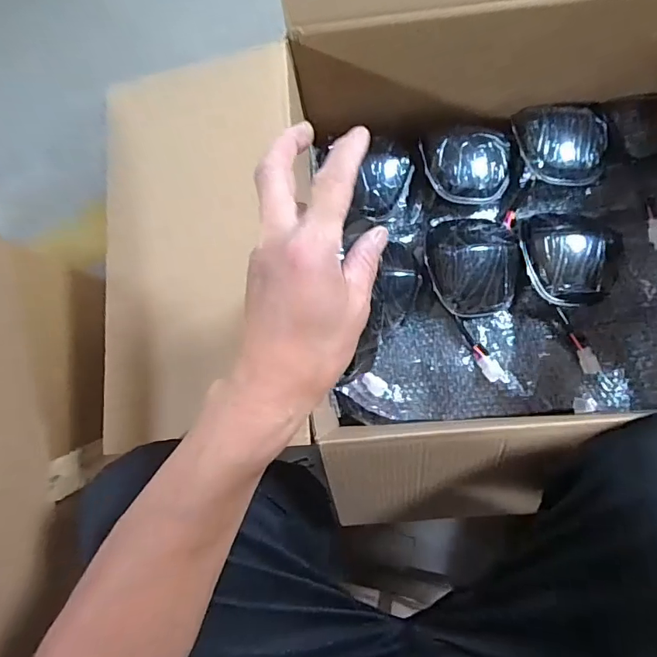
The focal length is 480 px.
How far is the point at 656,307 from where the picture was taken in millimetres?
596

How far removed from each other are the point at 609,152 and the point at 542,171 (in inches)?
3.68

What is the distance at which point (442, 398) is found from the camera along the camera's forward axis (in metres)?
0.606

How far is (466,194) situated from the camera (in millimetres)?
613

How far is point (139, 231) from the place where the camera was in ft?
1.649

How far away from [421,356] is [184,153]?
14.57 inches

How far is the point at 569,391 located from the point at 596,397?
0.030 meters

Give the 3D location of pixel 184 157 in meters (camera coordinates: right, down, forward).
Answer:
(-0.153, -0.181, 0.503)

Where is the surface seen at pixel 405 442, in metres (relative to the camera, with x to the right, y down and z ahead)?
(0.074, 0.109, 0.454)

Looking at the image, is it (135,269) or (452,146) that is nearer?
(135,269)

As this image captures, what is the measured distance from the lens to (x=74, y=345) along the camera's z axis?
0.717 metres

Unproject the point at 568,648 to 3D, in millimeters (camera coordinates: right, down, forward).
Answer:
(209, 279, 414)

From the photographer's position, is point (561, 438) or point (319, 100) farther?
point (319, 100)

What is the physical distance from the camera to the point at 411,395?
0.608 meters

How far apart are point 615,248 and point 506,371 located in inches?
8.06

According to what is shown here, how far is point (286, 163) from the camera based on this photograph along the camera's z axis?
10.57 inches

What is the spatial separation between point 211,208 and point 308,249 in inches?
12.58

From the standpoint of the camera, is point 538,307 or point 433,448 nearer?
point 433,448

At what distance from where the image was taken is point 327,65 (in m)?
0.548

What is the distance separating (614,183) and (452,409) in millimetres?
363

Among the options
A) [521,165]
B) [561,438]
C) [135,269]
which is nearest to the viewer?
[561,438]

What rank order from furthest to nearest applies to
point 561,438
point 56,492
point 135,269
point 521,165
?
1. point 521,165
2. point 56,492
3. point 135,269
4. point 561,438

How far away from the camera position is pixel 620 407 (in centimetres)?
58.1
